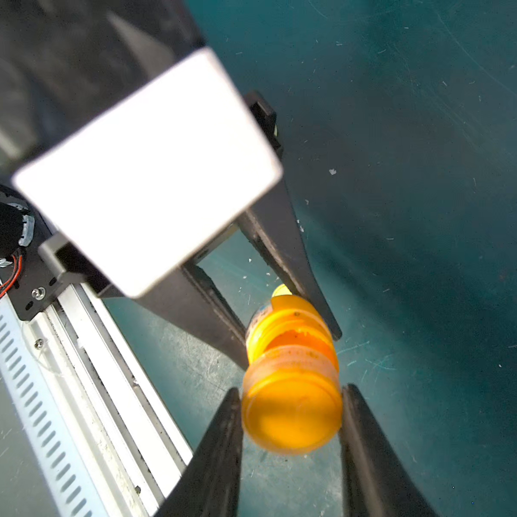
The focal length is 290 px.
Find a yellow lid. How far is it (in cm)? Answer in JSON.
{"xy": [292, 401], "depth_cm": 8.7}
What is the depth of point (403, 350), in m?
0.244
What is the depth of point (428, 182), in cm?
27.2
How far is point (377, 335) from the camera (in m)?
0.250
